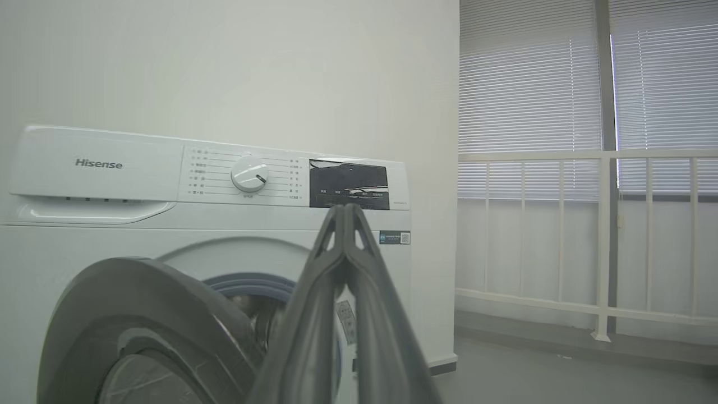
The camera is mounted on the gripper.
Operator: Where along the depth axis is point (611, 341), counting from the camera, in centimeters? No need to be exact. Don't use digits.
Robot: one hundred forty-five centimetres
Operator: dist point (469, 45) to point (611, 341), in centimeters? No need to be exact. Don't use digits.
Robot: one hundred ninety-six centimetres
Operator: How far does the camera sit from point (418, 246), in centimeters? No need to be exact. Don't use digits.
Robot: one hundred twenty-three centimetres
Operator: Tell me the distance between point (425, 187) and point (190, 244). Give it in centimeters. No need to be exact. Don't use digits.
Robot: one hundred two centimetres
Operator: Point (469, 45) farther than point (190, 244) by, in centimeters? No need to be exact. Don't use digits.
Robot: one hundred forty centimetres
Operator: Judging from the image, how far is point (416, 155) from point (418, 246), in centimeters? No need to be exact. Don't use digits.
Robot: forty centimetres
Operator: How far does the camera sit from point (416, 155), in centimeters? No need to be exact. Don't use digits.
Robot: one hundred twenty-two centimetres
